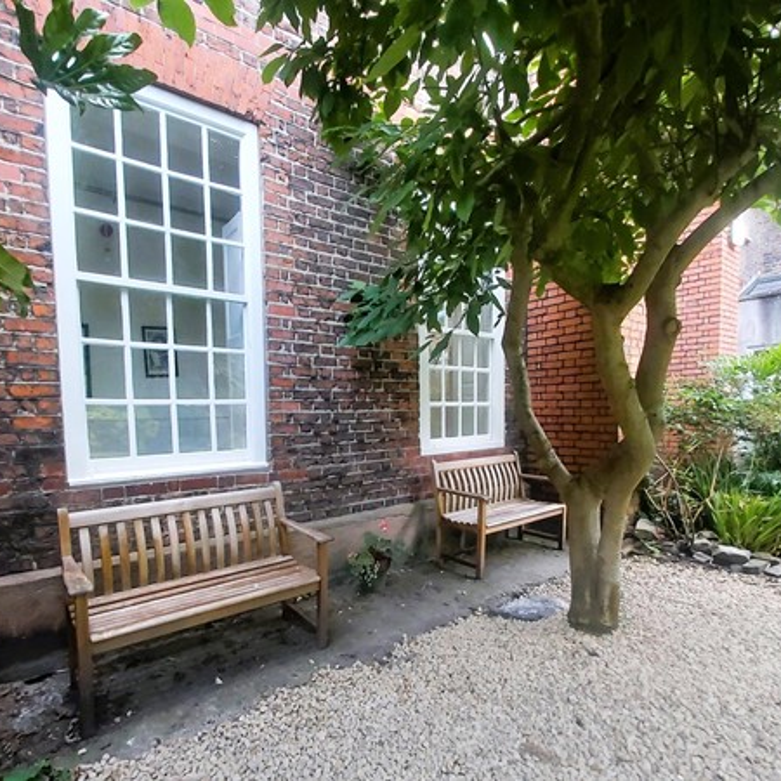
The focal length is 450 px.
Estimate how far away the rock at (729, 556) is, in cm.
402.0
